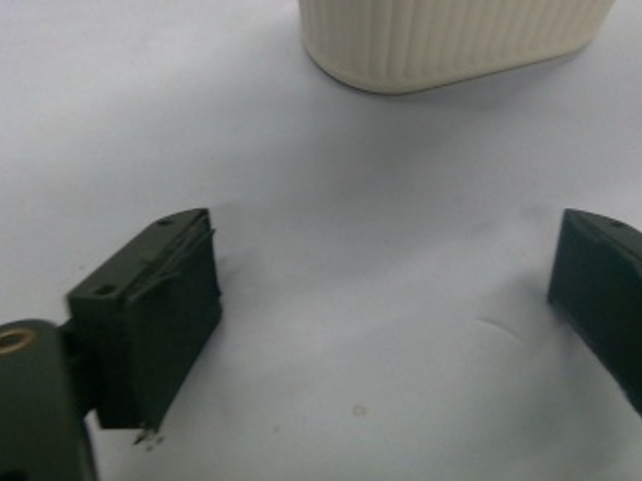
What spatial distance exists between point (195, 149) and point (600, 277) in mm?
104

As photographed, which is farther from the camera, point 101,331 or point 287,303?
point 287,303

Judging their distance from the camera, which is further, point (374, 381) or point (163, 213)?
point (163, 213)

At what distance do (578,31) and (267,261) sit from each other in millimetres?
115

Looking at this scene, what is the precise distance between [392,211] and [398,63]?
0.041 m

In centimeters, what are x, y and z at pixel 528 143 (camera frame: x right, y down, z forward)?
(5.9, -2.8, 12.0)

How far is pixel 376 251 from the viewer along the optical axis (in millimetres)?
109

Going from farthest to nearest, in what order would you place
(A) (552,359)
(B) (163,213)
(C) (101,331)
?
(B) (163,213) → (A) (552,359) → (C) (101,331)

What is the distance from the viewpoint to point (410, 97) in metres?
0.129

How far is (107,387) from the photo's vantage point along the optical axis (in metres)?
0.068

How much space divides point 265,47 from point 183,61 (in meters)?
0.026

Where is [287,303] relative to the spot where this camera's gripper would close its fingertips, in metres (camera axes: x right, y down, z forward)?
(-0.027, 0.013, -0.005)

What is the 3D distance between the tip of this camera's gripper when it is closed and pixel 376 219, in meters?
0.009

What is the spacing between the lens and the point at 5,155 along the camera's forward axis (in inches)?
5.02

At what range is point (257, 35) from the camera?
0.142m

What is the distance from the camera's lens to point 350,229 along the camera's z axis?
4.41 inches

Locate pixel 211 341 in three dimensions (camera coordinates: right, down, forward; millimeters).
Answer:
(-25, 23, 103)

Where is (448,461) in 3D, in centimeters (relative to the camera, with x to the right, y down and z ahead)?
(2.7, 4.6, 8.9)

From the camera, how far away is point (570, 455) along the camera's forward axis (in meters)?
0.087

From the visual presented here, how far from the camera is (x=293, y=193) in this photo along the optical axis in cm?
11.7

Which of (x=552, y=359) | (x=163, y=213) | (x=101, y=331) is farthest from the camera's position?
(x=163, y=213)

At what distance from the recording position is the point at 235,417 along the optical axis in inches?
3.76

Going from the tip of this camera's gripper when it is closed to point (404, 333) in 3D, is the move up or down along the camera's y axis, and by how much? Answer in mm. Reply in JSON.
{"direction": "down", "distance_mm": 20}

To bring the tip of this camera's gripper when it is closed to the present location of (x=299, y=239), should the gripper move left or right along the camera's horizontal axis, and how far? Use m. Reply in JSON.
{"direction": "left", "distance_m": 0.024}

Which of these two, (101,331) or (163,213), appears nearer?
(101,331)

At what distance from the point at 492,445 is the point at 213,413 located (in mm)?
60

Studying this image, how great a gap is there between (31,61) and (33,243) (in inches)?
2.55
